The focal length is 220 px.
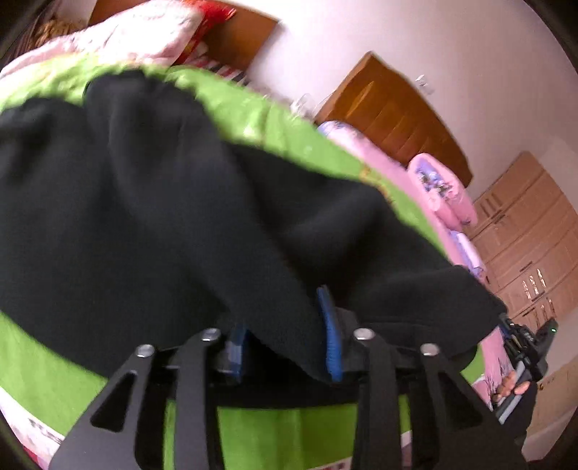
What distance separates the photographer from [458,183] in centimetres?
119.4

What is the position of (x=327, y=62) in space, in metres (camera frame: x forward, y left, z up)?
(1.176, -0.268, 1.222)

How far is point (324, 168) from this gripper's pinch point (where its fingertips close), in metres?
0.309

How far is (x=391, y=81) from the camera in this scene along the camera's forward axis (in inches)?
46.10

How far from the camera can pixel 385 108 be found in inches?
51.10

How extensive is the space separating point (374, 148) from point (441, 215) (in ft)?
2.219

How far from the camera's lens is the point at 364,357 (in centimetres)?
6.8

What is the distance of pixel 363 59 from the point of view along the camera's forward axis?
1108 millimetres

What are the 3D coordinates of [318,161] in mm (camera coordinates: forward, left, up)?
(389, -55, 141)

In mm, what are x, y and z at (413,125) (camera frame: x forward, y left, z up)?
(1391, -977, 887)

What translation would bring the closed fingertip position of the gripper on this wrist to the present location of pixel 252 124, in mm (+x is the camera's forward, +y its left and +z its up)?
(207, 61, 228)

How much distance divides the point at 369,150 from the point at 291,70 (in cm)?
79.1

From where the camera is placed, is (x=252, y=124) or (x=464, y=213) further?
(x=464, y=213)

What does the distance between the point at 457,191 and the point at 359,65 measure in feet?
3.620

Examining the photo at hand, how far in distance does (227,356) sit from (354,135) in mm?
1397

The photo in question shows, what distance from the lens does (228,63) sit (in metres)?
1.111

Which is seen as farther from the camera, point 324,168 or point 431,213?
point 431,213

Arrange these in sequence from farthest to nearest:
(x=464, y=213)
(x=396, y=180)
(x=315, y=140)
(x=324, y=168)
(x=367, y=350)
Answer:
1. (x=464, y=213)
2. (x=396, y=180)
3. (x=315, y=140)
4. (x=324, y=168)
5. (x=367, y=350)

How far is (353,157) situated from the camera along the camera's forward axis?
0.541 meters

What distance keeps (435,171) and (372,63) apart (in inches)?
35.51

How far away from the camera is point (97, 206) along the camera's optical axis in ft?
0.392

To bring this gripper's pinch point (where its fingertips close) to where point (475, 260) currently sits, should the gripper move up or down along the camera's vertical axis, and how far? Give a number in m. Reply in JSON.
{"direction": "down", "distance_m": 0.120}

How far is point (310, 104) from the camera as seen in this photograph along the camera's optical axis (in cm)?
143.6

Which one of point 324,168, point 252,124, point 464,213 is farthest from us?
point 464,213

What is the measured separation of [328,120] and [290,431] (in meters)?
1.608

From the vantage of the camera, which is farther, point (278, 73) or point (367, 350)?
point (278, 73)

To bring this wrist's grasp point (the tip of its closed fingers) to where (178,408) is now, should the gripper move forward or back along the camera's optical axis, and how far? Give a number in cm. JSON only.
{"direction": "back", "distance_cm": 8.8}
